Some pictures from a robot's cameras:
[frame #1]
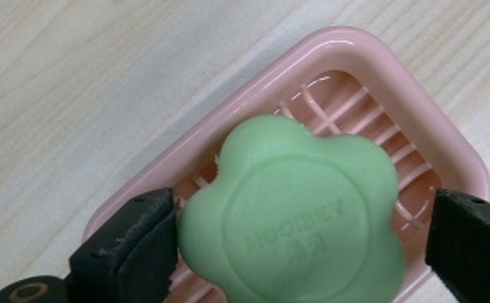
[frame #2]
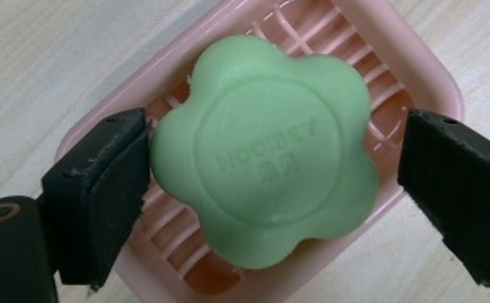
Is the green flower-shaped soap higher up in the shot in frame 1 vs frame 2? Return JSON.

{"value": "no"}

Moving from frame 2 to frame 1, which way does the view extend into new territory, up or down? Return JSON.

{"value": "up"}

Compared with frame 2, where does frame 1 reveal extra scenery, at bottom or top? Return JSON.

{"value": "top"}

